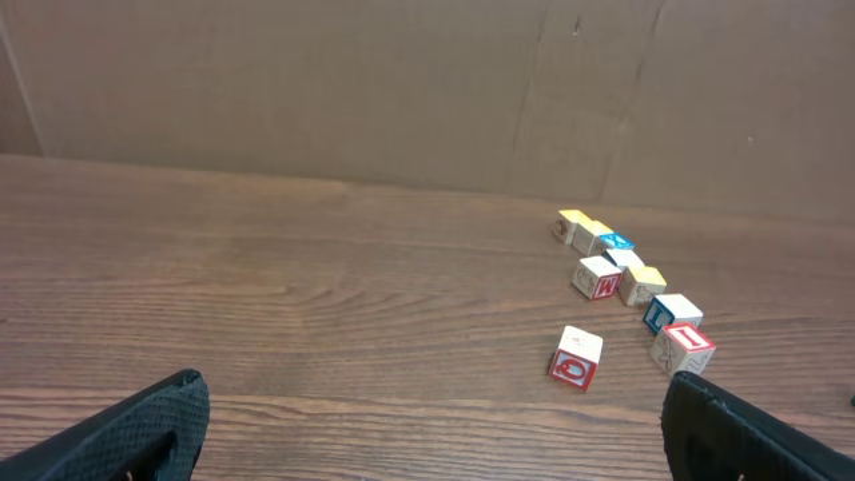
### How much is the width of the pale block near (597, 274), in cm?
About 4.4cm.

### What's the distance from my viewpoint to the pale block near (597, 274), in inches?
About 16.3in.

